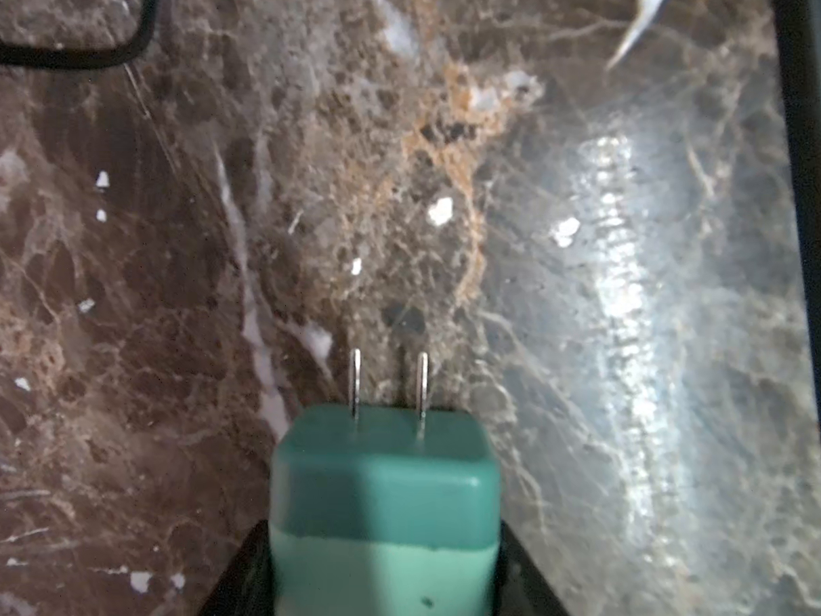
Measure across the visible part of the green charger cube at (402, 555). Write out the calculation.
True size ≈ 3.8 cm
Edges: (271, 551), (495, 559)
Size in the image = √((495 − 271)² + (559 − 551)²) = 224 px
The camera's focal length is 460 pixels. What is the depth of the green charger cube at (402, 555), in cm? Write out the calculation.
Distance from the camera = focal length × true size ÷ size in the image = 460 × 3.8 ÷ 224 = 7.8 cm
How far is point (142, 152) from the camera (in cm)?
10.9
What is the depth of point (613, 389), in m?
0.097
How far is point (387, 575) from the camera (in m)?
0.075
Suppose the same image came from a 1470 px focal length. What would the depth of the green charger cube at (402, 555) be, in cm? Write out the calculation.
Distance from the camera = focal length × true size ÷ size in the image = 1470 × 3.8 ÷ 224 = 24.9 cm
